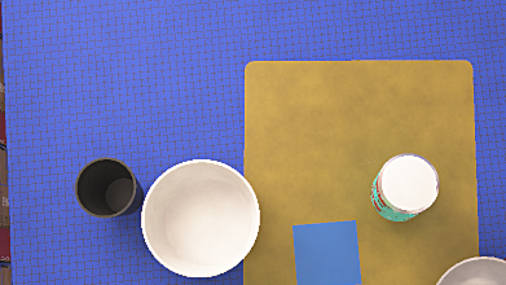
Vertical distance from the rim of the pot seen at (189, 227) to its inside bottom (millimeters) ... 64
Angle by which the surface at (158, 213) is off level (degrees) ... 78
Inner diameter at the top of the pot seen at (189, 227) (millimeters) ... 142
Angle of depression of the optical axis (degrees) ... 77
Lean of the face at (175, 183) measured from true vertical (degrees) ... 12
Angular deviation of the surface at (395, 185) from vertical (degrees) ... 90
